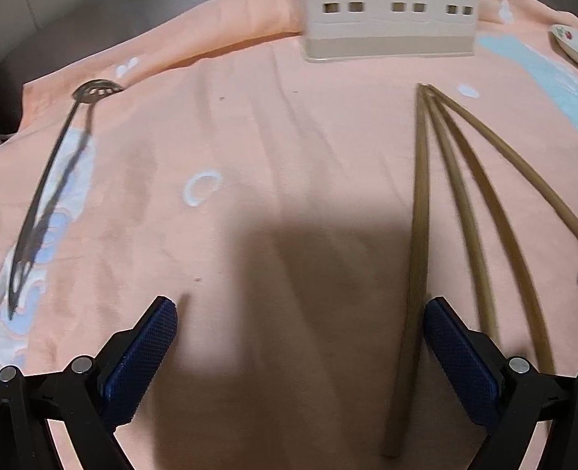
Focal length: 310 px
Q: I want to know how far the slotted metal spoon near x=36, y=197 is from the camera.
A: 171 millimeters.
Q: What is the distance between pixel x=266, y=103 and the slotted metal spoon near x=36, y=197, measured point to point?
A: 192 millimeters.
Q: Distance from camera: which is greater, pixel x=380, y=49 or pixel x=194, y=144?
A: Pixel x=380, y=49.
